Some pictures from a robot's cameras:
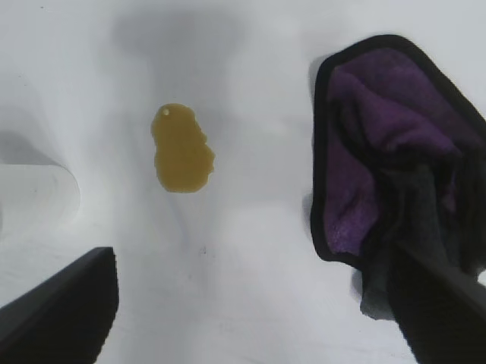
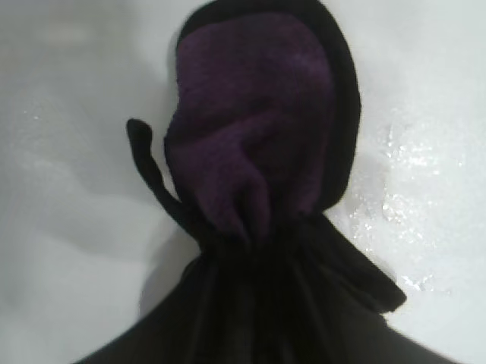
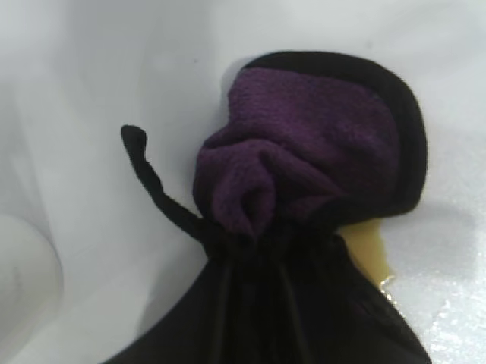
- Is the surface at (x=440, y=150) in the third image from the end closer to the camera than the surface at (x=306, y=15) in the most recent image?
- No.
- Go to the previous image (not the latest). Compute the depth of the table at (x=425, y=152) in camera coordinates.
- 17.5 centimetres.
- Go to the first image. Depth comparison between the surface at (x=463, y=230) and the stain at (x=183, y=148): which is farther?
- The stain at (x=183, y=148).
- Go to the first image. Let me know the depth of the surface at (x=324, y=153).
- 27.4 centimetres.
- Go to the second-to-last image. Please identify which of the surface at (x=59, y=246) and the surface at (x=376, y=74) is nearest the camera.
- The surface at (x=376, y=74).
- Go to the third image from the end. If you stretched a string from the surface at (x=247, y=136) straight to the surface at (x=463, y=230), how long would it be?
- 15.9 centimetres.
